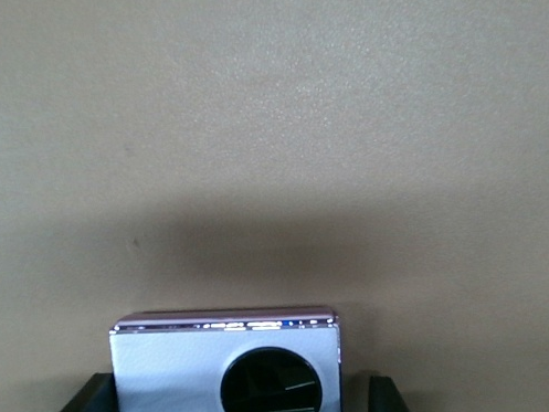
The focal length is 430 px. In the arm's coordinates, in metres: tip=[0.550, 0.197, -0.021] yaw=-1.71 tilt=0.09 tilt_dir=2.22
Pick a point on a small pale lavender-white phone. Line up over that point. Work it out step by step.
Small pale lavender-white phone: pixel (225, 389)
Spot straight below the gripper: (243, 385)
Offset right in the picture ≈ -0.001 m
Offset up in the picture ≈ 0.015 m
Picture right, in the arm's axes = (cos(yaw), sin(yaw)) = (cos(-1.71), sin(-1.71)) = (-0.139, -0.990)
Picture up, in the arm's axes = (-sin(yaw), cos(yaw)) = (0.990, -0.139)
Move = offset right * picture right + offset up * picture up = -0.001 * (-0.139, -0.990) + 0.015 * (0.990, -0.139) = (0.015, -0.001) m
New position = tip + move = (0.550, 0.197) + (0.015, -0.001) = (0.565, 0.196) m
Length of the move = sqrt(0.015^2 + (-0.001)^2) = 0.015 m
Lined up to begin with (within 0.02 m)? 0.015 < 0.02, so yes
